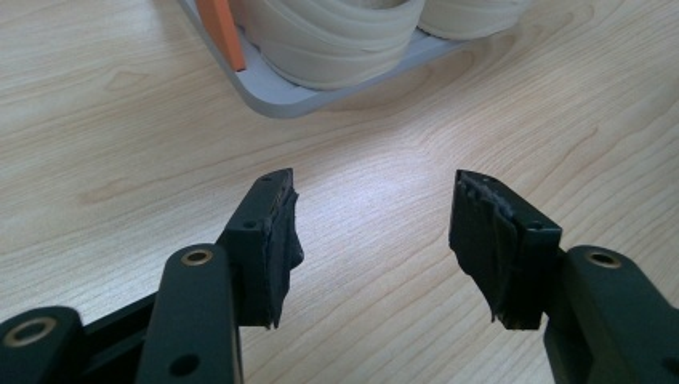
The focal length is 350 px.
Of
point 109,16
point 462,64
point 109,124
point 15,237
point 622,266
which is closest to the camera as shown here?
point 622,266

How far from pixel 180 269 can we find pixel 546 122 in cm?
25.4

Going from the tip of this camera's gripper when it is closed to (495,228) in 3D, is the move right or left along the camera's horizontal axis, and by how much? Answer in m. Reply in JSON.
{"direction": "right", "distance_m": 0.027}

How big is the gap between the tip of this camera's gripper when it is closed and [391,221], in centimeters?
7.1

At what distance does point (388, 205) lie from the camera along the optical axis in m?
0.185

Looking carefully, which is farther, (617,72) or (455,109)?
(617,72)

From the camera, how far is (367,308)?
16.0 cm

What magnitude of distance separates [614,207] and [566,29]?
16.7cm

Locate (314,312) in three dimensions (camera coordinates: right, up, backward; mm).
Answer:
(-11, -54, -154)

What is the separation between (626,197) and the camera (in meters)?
0.227

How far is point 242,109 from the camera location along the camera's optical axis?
190 millimetres

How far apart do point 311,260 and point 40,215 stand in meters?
0.117

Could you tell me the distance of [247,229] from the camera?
0.074 m

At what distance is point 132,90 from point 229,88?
0.049 m

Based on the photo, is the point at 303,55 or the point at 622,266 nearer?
the point at 622,266

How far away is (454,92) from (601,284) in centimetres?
19.2

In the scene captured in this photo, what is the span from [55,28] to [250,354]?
0.198 meters

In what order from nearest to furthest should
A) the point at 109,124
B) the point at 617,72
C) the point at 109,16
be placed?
1. the point at 109,124
2. the point at 109,16
3. the point at 617,72

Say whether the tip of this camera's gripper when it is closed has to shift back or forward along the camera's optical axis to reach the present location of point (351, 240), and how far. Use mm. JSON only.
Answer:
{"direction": "forward", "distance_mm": 59}

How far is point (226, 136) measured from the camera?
0.593 feet

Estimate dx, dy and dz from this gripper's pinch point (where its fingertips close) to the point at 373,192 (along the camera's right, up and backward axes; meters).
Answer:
(0.009, 0.007, -0.073)

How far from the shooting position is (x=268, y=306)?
3.07 inches

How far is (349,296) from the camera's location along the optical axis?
16.1 cm

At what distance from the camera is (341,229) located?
174mm

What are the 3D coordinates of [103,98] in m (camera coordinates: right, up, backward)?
(-0.120, 0.048, -0.174)

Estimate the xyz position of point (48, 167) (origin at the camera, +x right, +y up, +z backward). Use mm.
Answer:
(-131, 11, -155)
